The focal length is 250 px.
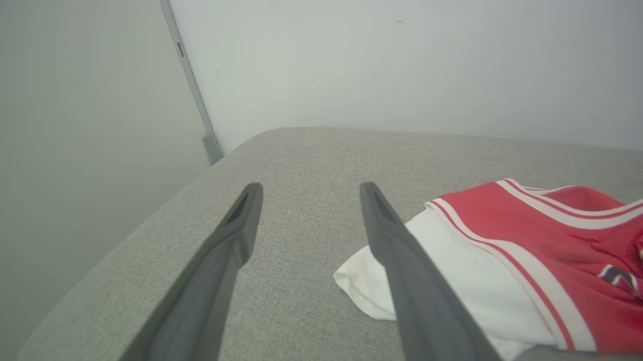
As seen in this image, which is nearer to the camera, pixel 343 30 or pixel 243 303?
pixel 243 303

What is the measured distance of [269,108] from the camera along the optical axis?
29.15 inches

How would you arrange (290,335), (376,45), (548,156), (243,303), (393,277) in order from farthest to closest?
(376,45), (548,156), (243,303), (290,335), (393,277)

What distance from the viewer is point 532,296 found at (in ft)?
0.493

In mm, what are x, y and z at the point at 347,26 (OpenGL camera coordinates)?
(64, 329, -541)

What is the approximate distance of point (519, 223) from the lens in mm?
216

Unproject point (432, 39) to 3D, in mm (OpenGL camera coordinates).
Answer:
(233, 278, -497)

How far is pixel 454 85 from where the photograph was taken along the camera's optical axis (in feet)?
1.737

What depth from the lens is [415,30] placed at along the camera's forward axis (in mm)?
500

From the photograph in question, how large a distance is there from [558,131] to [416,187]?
46.8 centimetres

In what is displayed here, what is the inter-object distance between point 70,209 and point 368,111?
0.714 meters

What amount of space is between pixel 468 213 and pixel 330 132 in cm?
29.5

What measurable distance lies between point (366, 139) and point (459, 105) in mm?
286

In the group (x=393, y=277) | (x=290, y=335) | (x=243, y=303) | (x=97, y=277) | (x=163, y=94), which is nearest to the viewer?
(x=393, y=277)

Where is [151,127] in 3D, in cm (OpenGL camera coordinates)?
(-45.8, 12.6, -66.2)

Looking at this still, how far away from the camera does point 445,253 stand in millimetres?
204

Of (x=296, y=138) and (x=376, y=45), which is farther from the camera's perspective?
(x=376, y=45)

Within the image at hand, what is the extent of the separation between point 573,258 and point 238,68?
766 mm

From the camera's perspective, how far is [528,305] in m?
0.153

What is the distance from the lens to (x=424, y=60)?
0.524m

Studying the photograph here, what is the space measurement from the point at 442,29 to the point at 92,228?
882 millimetres

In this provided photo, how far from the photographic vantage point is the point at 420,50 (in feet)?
1.694

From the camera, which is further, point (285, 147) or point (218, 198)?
point (285, 147)
